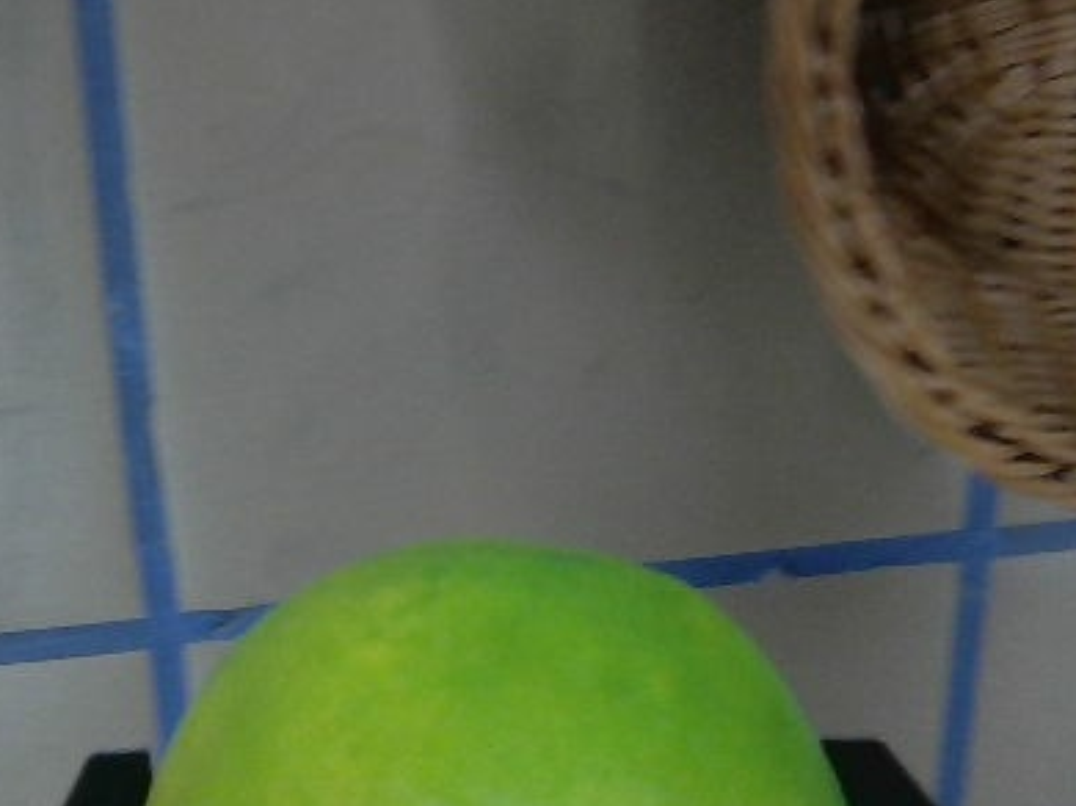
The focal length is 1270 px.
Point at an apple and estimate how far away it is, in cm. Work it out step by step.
Pixel: (484, 768)
Edges: (161, 767), (826, 767)
Apparent span = 826 - 161 = 665 px
Real span ≈ 7.2 cm
Depth = focal length · real span / apparent span = 1270 · 7.2 / 665 = 13.8 cm
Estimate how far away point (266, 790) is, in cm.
13.3
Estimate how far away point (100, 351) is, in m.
0.327
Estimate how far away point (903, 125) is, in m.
0.326
